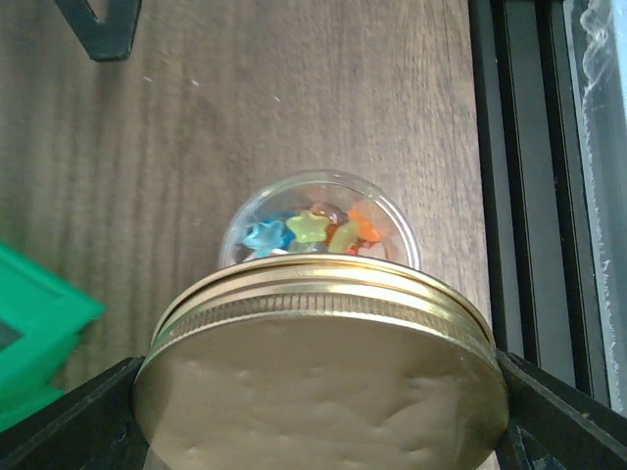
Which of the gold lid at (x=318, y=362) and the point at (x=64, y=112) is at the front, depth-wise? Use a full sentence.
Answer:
Of the point at (x=64, y=112) and the gold lid at (x=318, y=362), the one nearer the lens is the gold lid at (x=318, y=362).
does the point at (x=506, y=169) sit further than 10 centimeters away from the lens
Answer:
yes
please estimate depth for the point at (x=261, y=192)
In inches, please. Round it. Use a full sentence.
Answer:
In camera coordinates, the point at (x=261, y=192) has a depth of 9 inches.
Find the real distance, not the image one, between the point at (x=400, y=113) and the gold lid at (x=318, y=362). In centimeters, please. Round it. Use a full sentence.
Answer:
The direct distance between the point at (x=400, y=113) and the gold lid at (x=318, y=362) works out to 20 centimeters.
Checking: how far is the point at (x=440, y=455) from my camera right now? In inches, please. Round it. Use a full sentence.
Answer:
The range from the camera to the point at (x=440, y=455) is 3 inches.
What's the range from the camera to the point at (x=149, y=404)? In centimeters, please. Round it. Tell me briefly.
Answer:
The point at (x=149, y=404) sits 8 centimeters from the camera.
